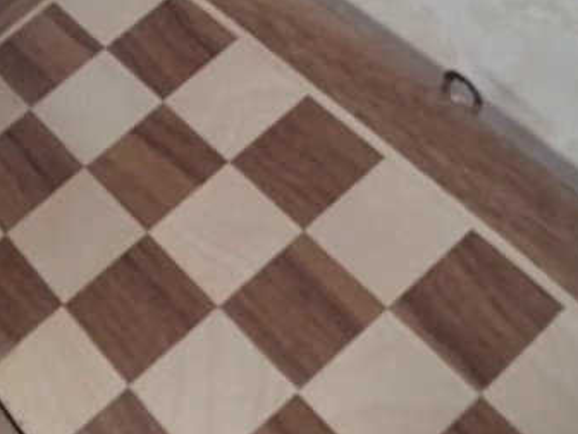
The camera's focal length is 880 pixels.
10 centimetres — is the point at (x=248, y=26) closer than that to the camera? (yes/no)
no
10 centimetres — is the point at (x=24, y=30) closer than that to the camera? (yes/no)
no
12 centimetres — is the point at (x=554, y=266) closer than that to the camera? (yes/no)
no
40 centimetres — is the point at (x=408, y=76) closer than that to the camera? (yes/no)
yes
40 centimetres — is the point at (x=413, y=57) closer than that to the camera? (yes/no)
yes
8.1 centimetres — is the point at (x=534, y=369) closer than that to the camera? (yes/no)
no
